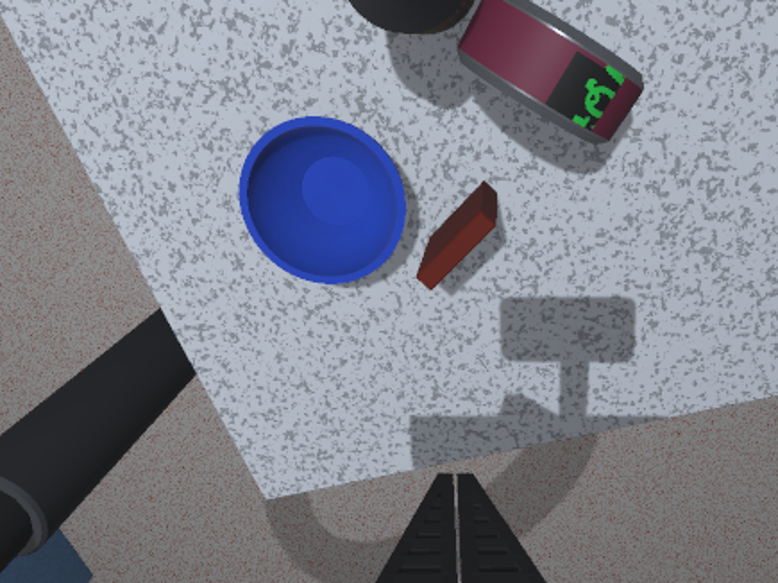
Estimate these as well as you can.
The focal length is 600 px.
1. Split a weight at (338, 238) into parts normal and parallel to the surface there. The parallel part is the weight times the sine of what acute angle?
44 deg
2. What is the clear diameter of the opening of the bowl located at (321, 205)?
0.083 m
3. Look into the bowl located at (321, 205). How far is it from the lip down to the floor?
0.031 m
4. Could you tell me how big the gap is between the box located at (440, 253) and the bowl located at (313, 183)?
0.016 m
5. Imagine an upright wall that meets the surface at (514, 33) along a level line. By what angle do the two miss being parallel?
57 deg
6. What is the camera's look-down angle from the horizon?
65 deg
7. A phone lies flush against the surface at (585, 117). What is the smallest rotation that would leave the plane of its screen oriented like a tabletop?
30 deg
